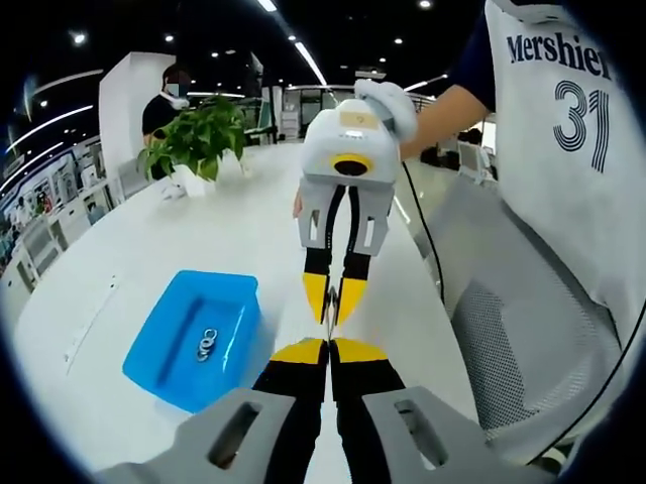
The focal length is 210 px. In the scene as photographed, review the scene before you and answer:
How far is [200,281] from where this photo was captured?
0.245 meters

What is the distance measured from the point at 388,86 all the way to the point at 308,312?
0.842 feet

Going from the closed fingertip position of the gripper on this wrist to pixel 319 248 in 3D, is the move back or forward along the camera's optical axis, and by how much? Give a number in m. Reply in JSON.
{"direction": "forward", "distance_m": 0.068}

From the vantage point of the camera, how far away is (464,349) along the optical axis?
225 mm

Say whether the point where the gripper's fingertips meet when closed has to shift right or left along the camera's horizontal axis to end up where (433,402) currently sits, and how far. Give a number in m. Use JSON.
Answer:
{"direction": "right", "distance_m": 0.030}

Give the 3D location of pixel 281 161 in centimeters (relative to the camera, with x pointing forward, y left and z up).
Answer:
(101.8, 23.2, 41.6)

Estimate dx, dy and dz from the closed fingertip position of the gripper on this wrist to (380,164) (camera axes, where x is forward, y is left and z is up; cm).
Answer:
(1.9, -3.3, 11.1)

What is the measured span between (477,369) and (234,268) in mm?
393

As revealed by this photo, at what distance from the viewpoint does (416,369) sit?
18.7cm

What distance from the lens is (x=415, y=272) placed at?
1.060 ft

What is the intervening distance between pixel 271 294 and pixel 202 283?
98 mm

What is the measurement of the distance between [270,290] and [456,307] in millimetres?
286

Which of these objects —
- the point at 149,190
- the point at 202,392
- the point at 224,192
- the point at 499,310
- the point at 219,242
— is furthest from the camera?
the point at 149,190

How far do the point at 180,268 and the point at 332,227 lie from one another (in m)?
0.306

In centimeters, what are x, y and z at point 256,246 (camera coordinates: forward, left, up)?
(38.4, 13.0, -0.7)

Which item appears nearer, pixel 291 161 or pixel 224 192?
pixel 224 192

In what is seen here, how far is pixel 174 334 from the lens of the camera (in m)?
0.202

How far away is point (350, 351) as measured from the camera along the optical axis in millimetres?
95

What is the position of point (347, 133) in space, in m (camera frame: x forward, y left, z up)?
(0.119, -0.013, 0.067)

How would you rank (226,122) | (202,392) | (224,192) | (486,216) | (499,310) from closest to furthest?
(202,392) → (499,310) → (486,216) → (226,122) → (224,192)

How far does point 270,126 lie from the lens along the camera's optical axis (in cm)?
160.4

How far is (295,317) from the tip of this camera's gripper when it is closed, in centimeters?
14.9

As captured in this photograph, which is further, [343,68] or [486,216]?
[343,68]

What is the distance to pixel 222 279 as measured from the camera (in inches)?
9.41

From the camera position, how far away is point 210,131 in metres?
0.458

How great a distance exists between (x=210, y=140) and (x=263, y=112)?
1375 millimetres
